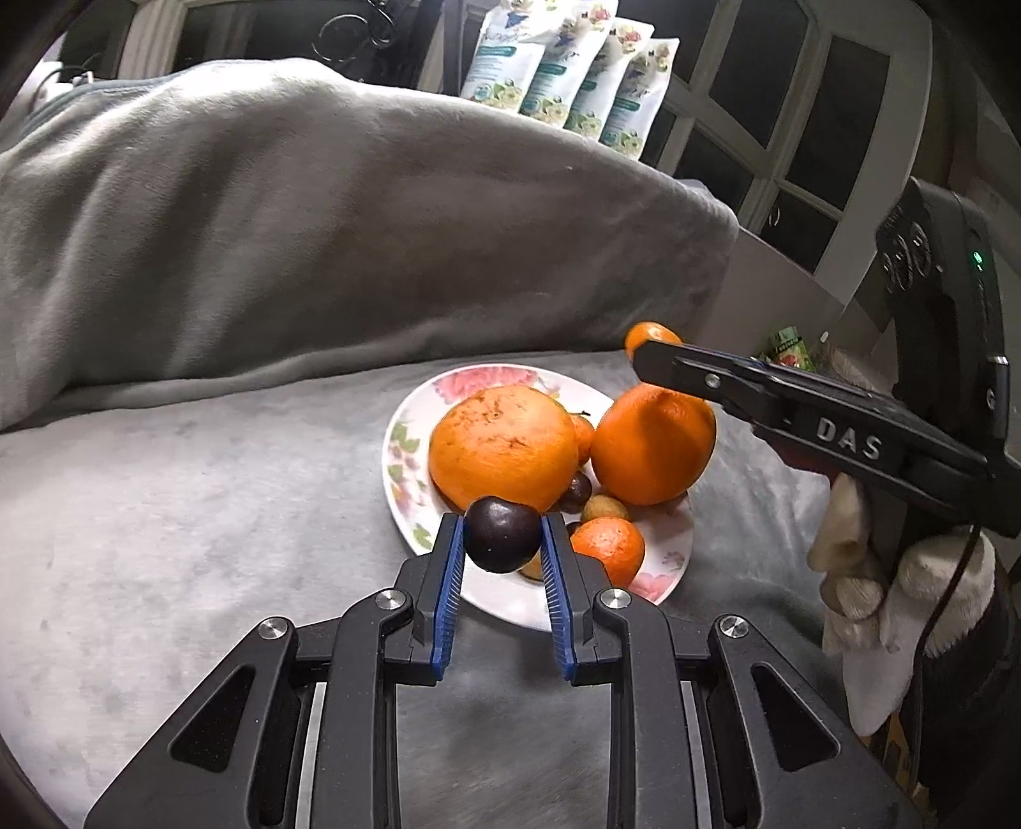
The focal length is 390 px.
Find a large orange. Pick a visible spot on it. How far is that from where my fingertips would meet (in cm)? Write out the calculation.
Where the fingertips would meet: at (502, 526), depth ≈ 13.1 cm
Large orange: at (508, 441), depth ≈ 17.0 cm
Forward = object depth − fingertip depth = 17.0 − 13.1 = 3.9 cm
Right of the fingertips ≈ 0.3 cm
Down from the fingertips ≈ -2.7 cm
Distance = √(forward² + right² + down²) = √(3.9² + 0.3² + (-2.7)²) = 4.8 cm
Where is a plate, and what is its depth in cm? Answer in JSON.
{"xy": [512, 597], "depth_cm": 15.5}
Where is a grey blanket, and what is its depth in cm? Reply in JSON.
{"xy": [246, 228], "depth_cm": 16.7}
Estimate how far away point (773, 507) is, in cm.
27.5
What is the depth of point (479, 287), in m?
0.282
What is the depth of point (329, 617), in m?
0.144
